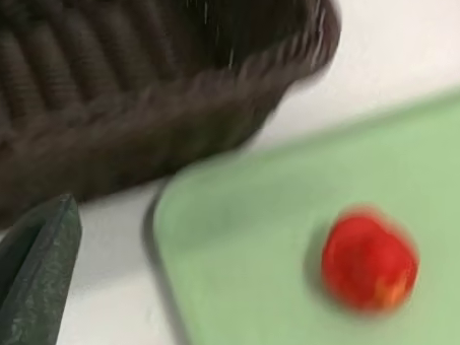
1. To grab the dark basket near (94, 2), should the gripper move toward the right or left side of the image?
left
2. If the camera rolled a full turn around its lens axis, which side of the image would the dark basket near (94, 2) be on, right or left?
left
